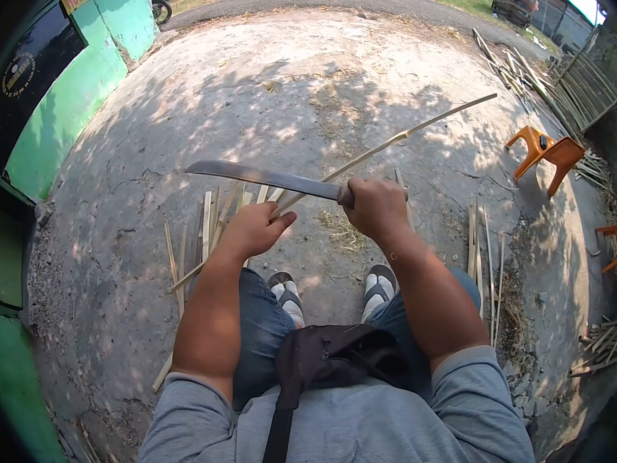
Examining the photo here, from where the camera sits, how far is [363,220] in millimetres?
364

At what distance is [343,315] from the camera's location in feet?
2.437

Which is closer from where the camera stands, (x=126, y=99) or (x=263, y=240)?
(x=263, y=240)

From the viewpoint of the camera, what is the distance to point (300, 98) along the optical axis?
1.061m

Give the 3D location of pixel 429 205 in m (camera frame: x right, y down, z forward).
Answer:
(0.477, -0.105, 0.851)

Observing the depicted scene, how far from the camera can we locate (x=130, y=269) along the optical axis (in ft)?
2.394

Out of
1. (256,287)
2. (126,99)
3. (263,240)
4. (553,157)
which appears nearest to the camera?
(263,240)

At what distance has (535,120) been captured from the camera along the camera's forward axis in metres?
1.039

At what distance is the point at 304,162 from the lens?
91.7cm

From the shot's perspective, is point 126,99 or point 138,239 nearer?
point 138,239

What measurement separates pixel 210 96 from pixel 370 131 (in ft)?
2.979

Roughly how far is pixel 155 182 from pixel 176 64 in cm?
129.8

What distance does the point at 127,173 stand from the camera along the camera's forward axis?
902 mm

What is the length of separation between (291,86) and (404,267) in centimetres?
117.2

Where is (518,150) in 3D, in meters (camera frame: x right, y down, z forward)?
(1.226, -0.497, 0.924)

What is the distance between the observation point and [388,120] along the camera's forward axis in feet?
3.311

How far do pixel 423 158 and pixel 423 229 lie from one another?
1.079 ft

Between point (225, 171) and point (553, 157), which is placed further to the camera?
point (553, 157)

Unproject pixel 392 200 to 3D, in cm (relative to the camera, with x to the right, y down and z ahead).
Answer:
(13.1, -4.9, 35.2)

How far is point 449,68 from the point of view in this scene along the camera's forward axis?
1186mm

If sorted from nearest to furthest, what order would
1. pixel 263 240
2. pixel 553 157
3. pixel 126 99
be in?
pixel 263 240 → pixel 553 157 → pixel 126 99

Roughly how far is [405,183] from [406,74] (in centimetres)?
86.9

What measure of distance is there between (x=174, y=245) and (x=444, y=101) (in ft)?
5.043
